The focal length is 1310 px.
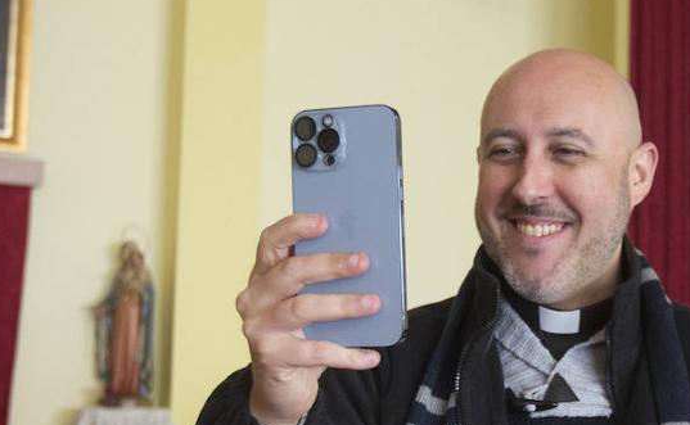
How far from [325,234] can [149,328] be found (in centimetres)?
594

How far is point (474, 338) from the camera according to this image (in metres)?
1.84

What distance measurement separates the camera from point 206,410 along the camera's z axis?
5.44 ft

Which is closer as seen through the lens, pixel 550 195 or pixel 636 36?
pixel 550 195

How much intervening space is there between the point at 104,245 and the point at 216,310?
722mm

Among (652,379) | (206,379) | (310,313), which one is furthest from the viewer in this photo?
(206,379)

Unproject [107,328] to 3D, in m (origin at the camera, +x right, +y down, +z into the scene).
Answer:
(-1.28, 0.63, 7.31)

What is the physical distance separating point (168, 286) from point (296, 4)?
1.93 m

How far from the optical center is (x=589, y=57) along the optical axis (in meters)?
1.96

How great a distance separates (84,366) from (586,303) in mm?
5749

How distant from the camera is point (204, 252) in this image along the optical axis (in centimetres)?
742

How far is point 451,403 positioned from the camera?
1821 millimetres

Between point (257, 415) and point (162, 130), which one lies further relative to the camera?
point (162, 130)

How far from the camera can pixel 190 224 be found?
24.4 ft

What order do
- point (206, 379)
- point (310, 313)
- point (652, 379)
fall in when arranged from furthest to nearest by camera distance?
point (206, 379), point (652, 379), point (310, 313)

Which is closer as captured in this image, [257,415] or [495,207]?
[257,415]

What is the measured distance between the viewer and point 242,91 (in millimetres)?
7594

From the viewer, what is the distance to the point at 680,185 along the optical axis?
26.6 ft

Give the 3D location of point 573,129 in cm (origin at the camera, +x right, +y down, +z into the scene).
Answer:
(33, -12, 186)

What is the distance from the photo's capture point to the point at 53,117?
295 inches

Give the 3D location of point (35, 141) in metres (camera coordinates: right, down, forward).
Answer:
(-1.69, -0.39, 7.44)

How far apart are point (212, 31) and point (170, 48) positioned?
31cm

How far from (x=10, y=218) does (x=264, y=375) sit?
5.88 meters
